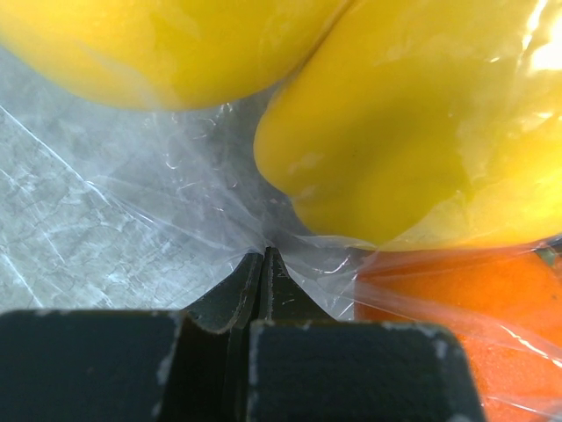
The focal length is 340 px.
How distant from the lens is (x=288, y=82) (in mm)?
98

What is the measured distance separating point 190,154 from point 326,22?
7.3 centimetres

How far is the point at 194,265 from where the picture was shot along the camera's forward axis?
0.161m

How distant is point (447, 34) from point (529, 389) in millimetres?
104

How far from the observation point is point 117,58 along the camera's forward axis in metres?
0.083

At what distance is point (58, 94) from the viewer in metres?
0.121

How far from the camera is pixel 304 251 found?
15.4 centimetres

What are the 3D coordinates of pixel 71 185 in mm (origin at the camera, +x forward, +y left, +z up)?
(139, 85, 11)

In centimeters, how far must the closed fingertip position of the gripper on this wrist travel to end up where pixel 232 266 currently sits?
2.2

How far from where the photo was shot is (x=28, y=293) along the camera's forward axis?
16.7 cm

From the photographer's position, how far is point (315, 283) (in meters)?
0.160

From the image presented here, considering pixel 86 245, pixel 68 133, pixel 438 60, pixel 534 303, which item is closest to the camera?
pixel 438 60

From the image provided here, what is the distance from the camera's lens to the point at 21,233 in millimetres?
150

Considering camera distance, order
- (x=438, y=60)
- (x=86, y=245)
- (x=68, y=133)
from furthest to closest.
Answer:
(x=86, y=245), (x=68, y=133), (x=438, y=60)

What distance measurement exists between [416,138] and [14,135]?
0.464ft

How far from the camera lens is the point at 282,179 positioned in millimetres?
115

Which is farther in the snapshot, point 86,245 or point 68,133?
point 86,245

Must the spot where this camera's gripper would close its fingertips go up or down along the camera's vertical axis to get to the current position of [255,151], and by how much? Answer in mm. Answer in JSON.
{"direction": "up", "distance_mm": 39}

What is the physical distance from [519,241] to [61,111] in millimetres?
159

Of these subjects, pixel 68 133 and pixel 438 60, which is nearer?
pixel 438 60

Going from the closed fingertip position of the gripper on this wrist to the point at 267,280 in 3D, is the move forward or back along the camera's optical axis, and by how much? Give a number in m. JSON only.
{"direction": "back", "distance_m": 0.046}

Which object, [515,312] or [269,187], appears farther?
[269,187]

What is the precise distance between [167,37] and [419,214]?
80 millimetres

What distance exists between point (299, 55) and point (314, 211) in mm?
52

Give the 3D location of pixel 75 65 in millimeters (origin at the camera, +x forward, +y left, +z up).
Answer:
(89, 53, 39)

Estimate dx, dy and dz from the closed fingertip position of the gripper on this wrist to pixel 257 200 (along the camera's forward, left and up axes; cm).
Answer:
(-0.6, 0.3, 2.3)

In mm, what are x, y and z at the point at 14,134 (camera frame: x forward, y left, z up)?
(128, 100, 29)
